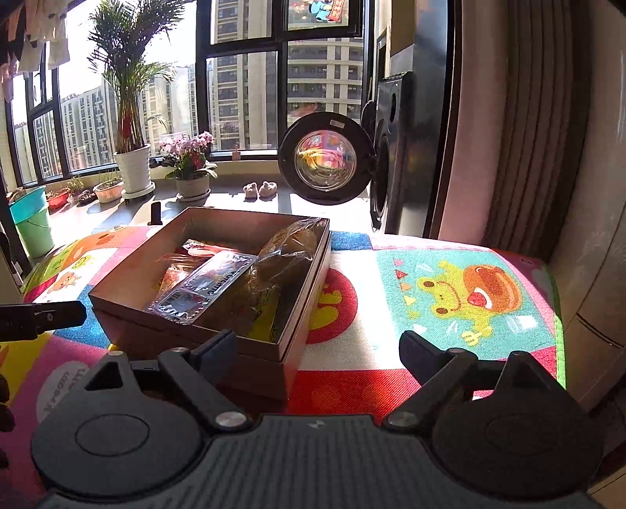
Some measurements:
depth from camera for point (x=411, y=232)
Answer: 783 mm.
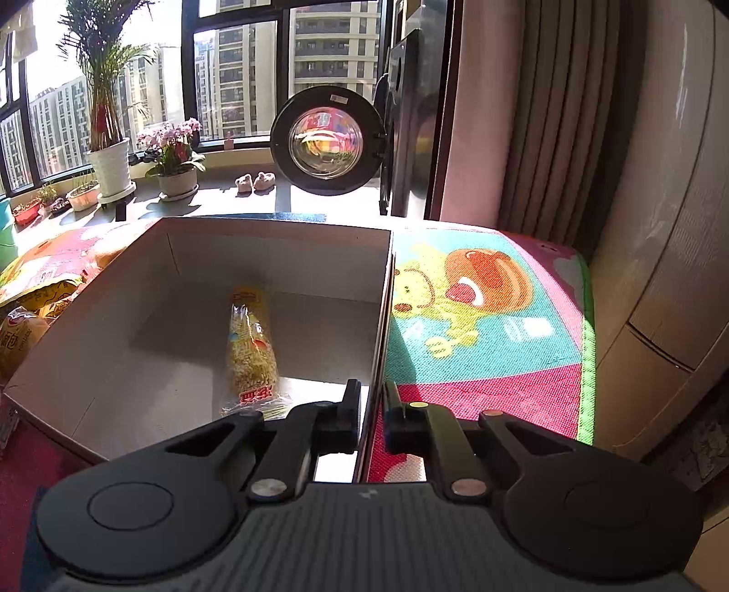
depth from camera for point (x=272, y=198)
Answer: 1813 mm.
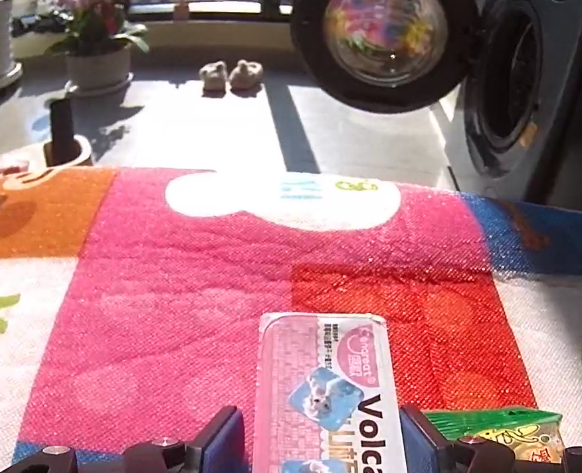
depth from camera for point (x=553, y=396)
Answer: 179 mm.
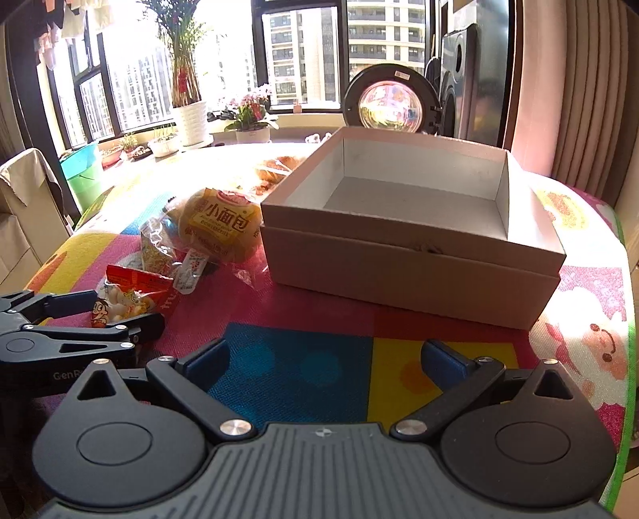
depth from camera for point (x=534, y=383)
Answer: 63 mm.
